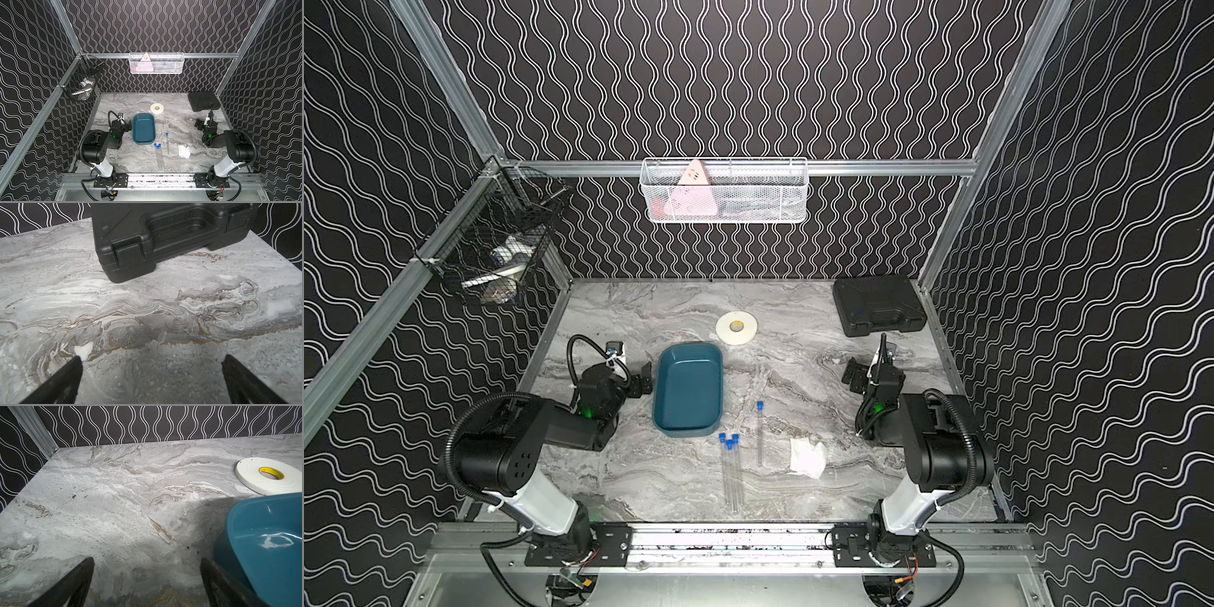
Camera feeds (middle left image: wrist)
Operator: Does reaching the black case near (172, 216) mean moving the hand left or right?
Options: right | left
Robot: right
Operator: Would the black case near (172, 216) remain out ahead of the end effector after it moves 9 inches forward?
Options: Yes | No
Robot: No
